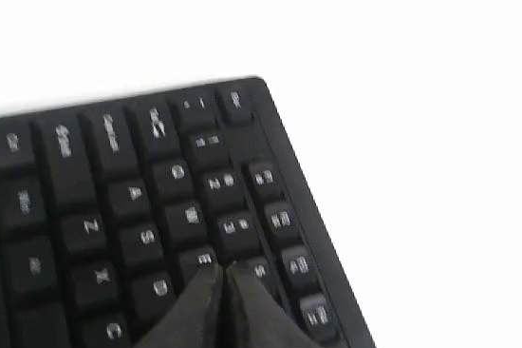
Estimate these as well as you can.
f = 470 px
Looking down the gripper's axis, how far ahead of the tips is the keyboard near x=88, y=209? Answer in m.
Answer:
0.066 m.
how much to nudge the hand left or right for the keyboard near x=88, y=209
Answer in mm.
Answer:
Left by 50 mm.
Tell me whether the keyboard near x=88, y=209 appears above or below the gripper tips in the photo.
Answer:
Above.
